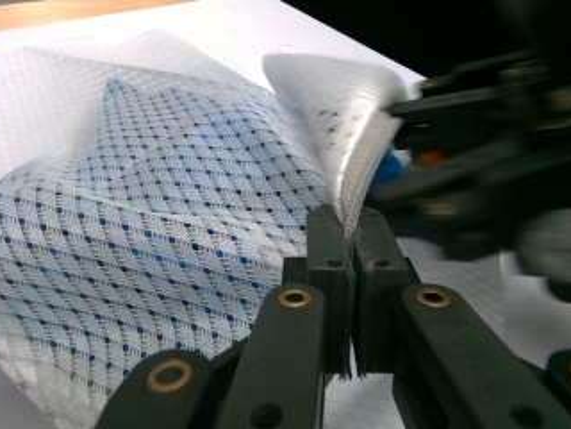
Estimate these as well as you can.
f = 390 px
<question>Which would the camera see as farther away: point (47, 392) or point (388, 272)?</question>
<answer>point (47, 392)</answer>
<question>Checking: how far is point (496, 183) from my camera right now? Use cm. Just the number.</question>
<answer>11.0</answer>
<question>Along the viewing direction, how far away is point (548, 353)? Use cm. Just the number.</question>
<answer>18.8</answer>
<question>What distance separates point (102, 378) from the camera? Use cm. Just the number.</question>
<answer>13.1</answer>
